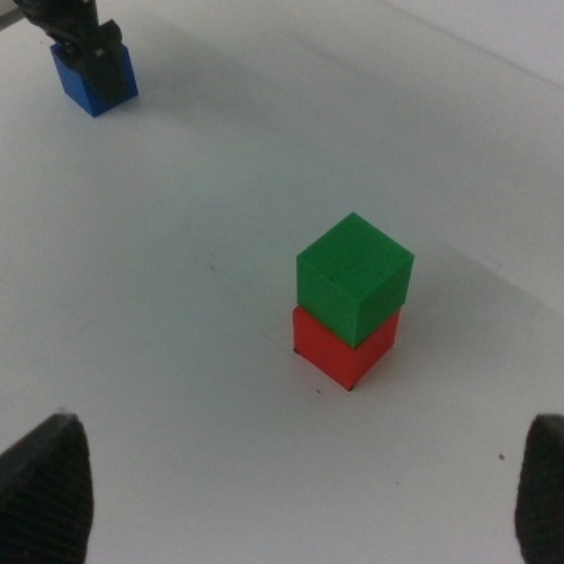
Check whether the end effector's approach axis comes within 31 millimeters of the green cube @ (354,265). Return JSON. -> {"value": false}
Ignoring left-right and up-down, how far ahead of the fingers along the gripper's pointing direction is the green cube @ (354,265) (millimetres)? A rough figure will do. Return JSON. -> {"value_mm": 288}
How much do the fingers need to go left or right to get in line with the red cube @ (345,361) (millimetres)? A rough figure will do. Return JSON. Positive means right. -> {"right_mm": 44}
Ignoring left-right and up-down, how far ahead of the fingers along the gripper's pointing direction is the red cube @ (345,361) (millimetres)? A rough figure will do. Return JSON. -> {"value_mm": 306}
